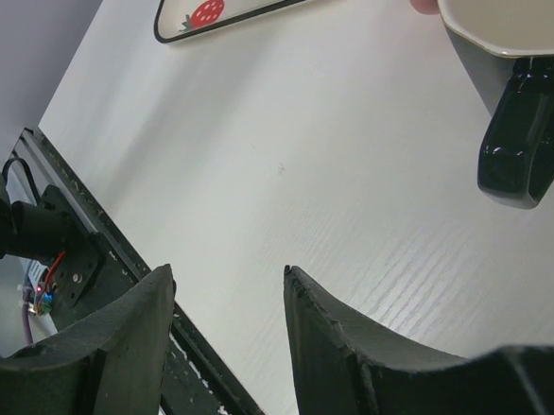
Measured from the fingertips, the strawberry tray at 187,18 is 15.6 in away.
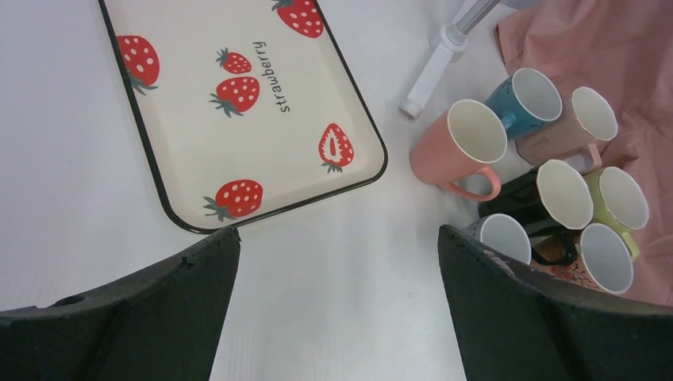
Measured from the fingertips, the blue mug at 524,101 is 16.5 in away.
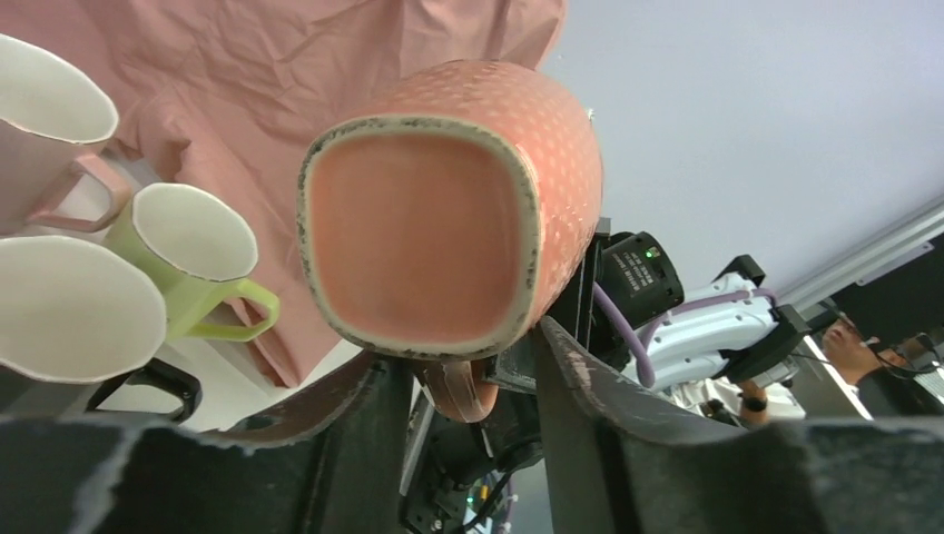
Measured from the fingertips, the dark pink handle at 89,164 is 11.7 in away.
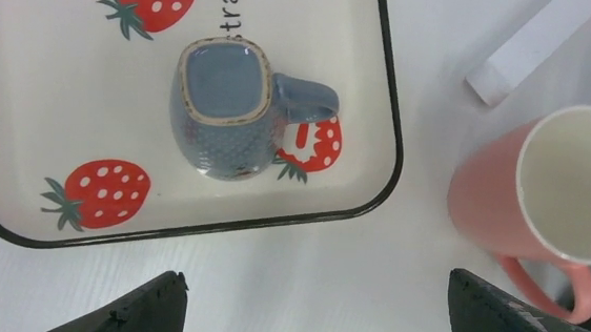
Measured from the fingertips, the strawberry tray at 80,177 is 8.0 in away.
